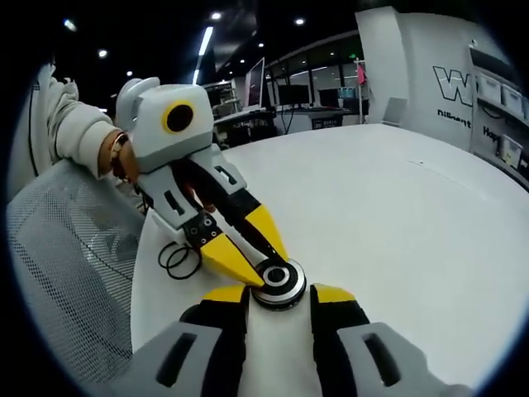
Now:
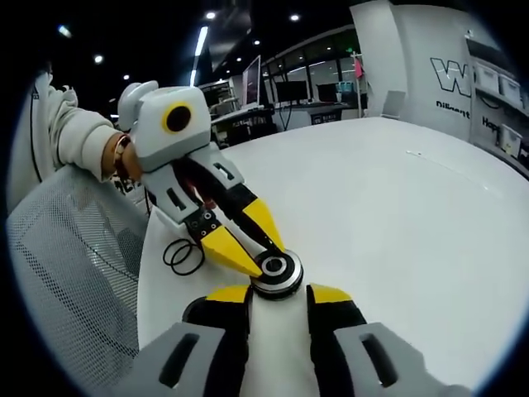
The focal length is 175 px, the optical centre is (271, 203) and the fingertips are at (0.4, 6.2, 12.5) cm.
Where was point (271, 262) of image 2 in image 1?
[273, 272]
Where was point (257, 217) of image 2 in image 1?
[260, 225]
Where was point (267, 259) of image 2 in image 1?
[269, 268]
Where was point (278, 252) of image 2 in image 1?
[282, 262]
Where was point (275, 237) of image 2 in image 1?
[279, 247]
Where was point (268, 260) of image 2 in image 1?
[270, 269]
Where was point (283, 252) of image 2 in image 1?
[287, 262]
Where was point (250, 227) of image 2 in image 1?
[252, 235]
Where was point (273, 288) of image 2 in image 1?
[275, 299]
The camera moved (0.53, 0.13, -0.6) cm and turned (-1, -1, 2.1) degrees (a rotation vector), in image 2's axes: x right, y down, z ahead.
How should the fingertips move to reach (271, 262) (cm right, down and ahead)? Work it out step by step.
Same point in image 1: (273, 272)
Lens distortion: small
With the camera's turn undone = (273, 272) rotated by (1, 1, -2.1) degrees = (278, 268)
Parallax in x = 278 - 271 = 7 px, too small to triangulate
Depth by eye ≈ 13.1 cm
Right of the camera ≈ 0.0 cm
Down from the camera ≈ 4.6 cm
From the fingertips = (right, down, depth) - fingertips = (0.0, 4.6, 13.1) - (0.4, 6.2, 12.5) = (-0.4, -1.6, 0.6) cm
Would the fingertips close on that exact spot? maybe
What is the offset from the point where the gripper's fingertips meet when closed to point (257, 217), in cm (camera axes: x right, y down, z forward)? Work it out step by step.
Same point in image 1: (260, 225)
Lens distortion: small
With the camera's turn undone = (260, 225) rotated by (1, 1, -2.1) degrees = (264, 222)
Parallax in x = 264 - 257 = 7 px, too small to triangulate
Depth by eye ≈ 14.2 cm
Right of the camera = (x - centre x) × depth / focal length = (257 - 271) × 14.2 / 175 = -1.1 cm
Down from the camera = (y - centre y) × depth / focal length = (217 - 203) × 14.2 / 175 = 1.1 cm
From the fingertips = (right, down, depth) - fingertips = (-1.1, 1.1, 14.2) - (0.4, 6.2, 12.5) = (-1.5, -5.1, 1.7) cm
Would the fingertips close on that exact spot? no
